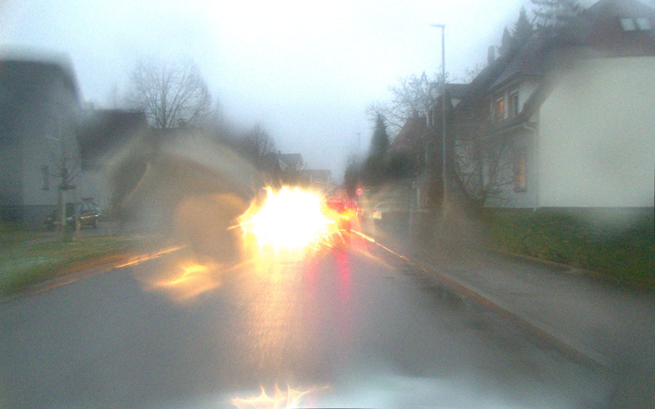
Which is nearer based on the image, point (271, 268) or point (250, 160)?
point (271, 268)

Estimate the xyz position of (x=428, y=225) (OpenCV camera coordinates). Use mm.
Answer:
(4373, 1065, 25256)

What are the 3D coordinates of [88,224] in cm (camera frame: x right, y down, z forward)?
(-812, 74, 1834)

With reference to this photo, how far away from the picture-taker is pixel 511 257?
14.7 meters

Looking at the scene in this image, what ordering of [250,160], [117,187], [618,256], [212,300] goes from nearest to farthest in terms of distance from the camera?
[212,300], [618,256], [117,187], [250,160]

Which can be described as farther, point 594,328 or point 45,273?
point 45,273

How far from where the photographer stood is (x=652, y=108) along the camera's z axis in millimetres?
21750

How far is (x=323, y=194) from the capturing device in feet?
65.9

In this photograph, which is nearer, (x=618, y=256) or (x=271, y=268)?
(x=618, y=256)

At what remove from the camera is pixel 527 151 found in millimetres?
23390

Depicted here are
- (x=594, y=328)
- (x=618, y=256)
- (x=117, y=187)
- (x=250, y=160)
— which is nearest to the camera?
(x=594, y=328)

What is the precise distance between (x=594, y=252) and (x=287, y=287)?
229 inches

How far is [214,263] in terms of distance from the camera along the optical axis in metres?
14.3

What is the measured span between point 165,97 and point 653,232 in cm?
2765

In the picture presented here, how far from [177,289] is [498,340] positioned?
19.1 ft

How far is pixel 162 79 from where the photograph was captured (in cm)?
3140

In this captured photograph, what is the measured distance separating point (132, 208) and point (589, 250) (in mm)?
37434

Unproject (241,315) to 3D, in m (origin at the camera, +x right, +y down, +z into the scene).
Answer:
(-1.24, 1.48, 7.48)

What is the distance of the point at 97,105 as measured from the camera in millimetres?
30413

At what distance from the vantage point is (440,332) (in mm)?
6676

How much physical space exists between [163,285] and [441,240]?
14205mm

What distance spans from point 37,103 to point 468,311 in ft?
94.6

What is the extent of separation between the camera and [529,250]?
547 inches
